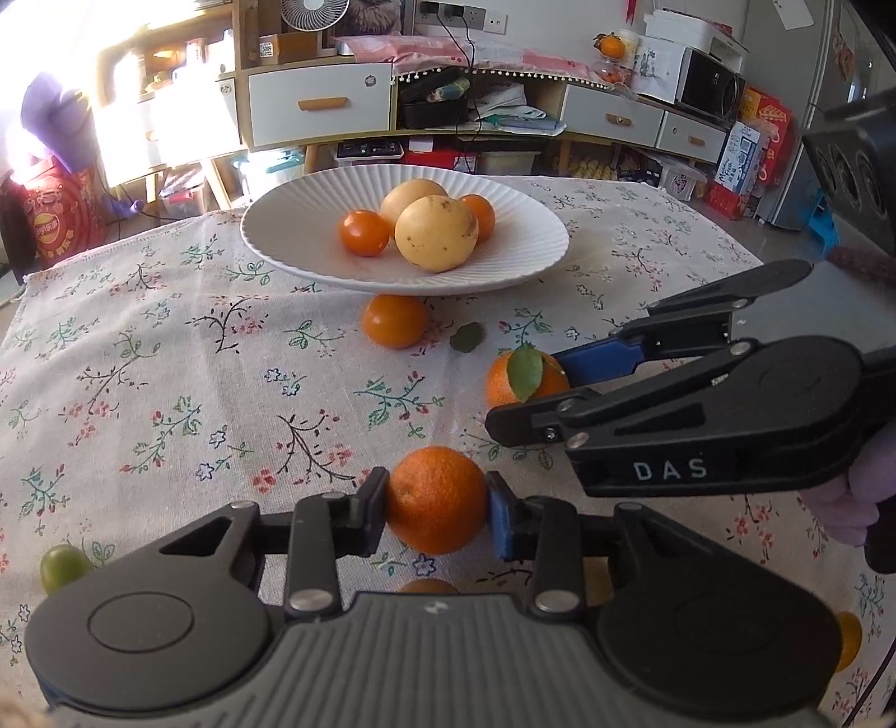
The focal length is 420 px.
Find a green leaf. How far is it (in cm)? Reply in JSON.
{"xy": [524, 365], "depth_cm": 16.8}
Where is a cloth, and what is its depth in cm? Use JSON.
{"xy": [175, 377], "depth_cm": 19.8}
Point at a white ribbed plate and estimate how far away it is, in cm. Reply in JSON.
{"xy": [290, 225], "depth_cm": 25.5}
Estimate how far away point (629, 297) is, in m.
0.276
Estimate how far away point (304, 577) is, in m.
0.065
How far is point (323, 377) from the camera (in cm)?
20.9
